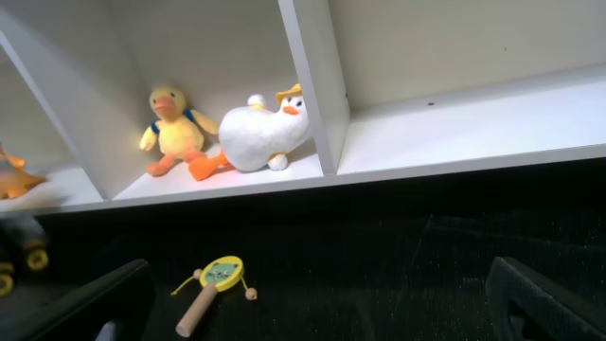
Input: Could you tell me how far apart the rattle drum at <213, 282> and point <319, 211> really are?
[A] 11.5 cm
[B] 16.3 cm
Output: B
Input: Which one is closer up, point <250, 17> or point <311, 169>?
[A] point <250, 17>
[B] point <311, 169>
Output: B
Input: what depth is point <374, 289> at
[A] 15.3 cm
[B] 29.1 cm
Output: B
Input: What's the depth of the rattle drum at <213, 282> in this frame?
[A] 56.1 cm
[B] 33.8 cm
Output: B
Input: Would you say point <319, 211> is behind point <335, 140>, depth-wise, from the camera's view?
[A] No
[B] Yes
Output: B
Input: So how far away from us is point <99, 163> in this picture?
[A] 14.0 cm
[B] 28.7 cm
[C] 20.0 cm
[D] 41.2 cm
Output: D
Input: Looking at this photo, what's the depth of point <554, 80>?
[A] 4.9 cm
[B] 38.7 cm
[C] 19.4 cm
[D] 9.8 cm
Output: B
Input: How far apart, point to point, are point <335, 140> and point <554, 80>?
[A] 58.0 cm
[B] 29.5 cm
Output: B
